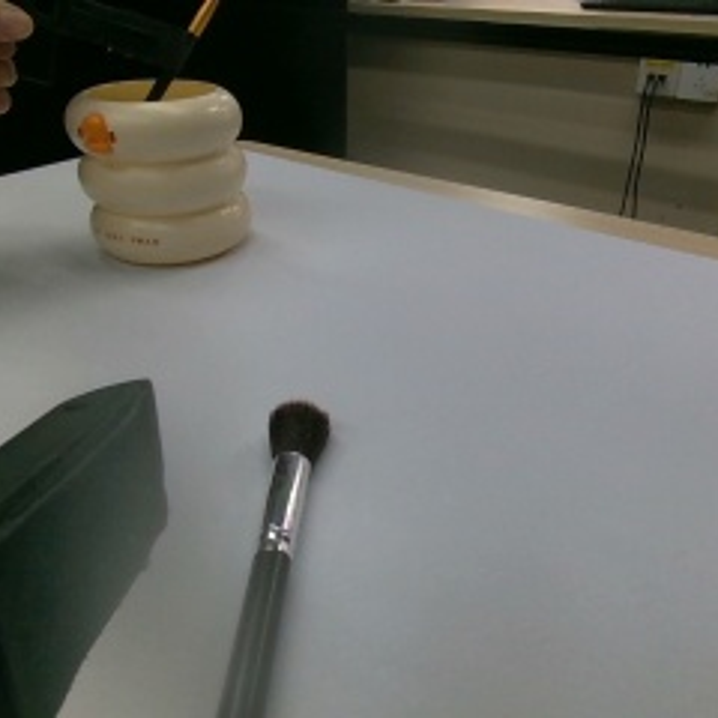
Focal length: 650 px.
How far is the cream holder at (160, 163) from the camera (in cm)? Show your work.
Actual span ≈ 9.6 cm
Edges: (78, 179), (242, 164)
Apparent span = √((242 − 78)² + (179 − 164)²) = 165 px
Depth = focal length × actual span / apparent span = 650 × 9.6 / 165 = 37.8 cm
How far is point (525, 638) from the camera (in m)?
0.190
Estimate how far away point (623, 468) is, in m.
0.254
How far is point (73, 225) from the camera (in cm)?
47.4
